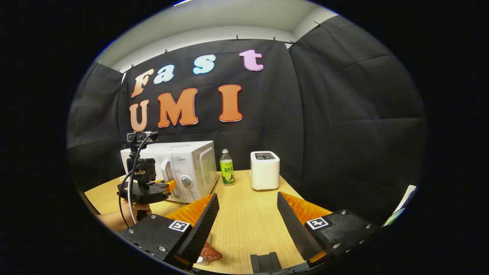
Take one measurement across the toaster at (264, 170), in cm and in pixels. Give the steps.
True size ≈ 12.0 cm
Edge pixels: (250, 170), (279, 170)
Size in the image = 279 − 250 = 29 px
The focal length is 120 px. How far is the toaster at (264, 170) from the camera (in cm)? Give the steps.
Depth = focal length × true size / size in the image = 120 × 12.0 / 29 = 49.7 cm
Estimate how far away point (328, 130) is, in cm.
63.0
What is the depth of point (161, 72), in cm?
72.5
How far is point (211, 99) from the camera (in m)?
0.79
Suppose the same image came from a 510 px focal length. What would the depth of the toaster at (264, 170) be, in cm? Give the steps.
Depth = focal length × true size / size in the image = 510 × 12.0 / 29 = 211.0 cm
